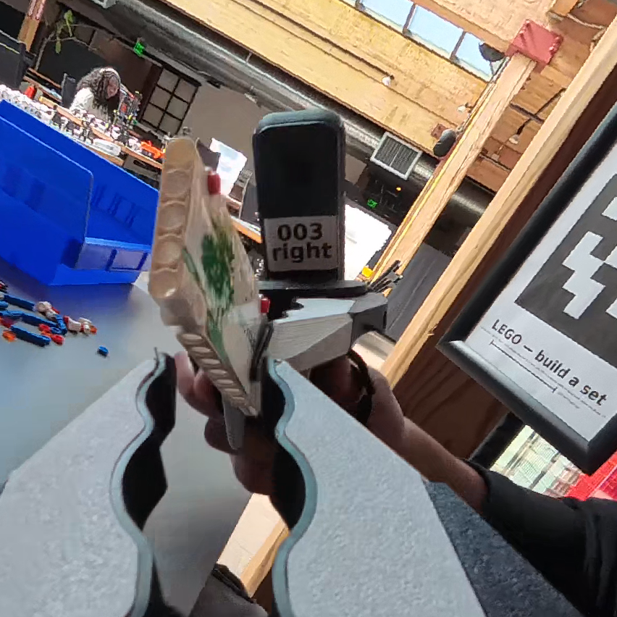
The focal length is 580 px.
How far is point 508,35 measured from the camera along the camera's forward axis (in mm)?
5507

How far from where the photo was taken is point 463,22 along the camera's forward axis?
5580 mm

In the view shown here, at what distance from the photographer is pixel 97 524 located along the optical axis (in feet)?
0.26

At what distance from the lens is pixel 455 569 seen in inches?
3.08

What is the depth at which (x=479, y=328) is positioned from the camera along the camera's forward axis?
0.73m

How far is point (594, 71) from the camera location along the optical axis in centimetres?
83.2
